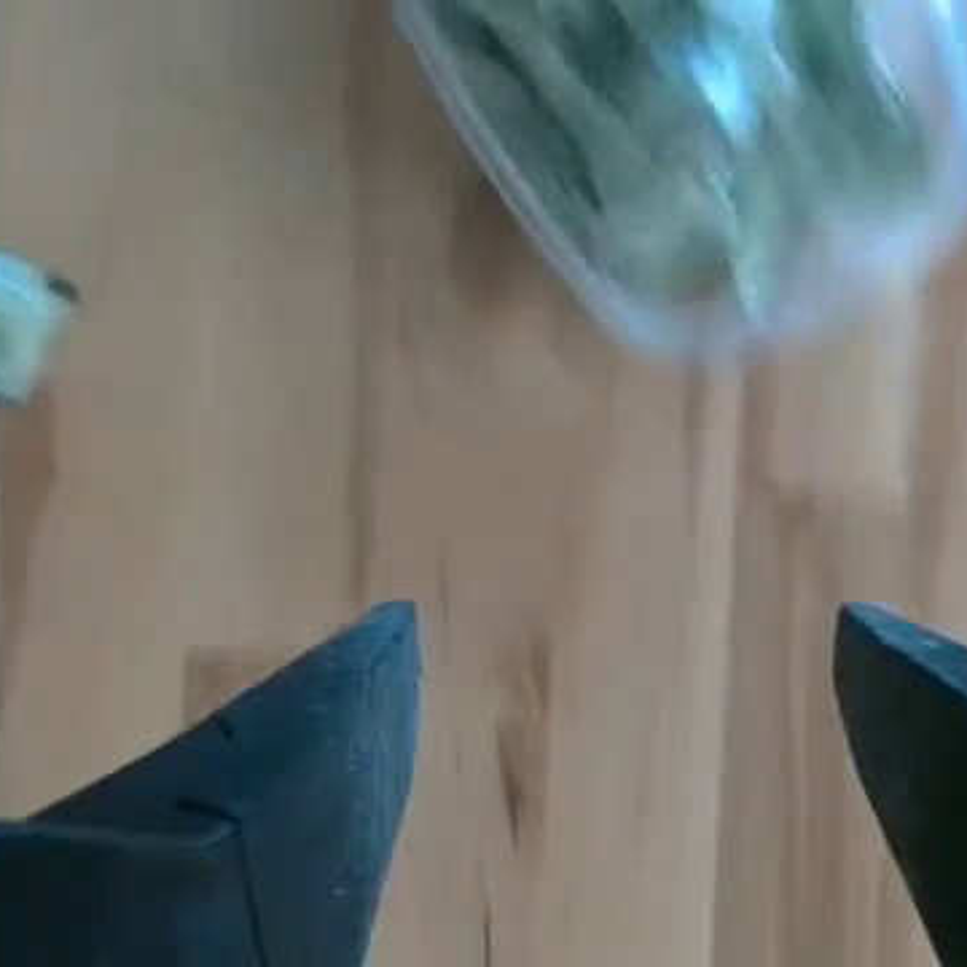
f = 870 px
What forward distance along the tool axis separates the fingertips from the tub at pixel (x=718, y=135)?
~8.0 centimeters.
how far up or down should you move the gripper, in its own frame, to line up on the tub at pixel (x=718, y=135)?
Up 6.0 centimeters.
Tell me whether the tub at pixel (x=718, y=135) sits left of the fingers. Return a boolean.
False
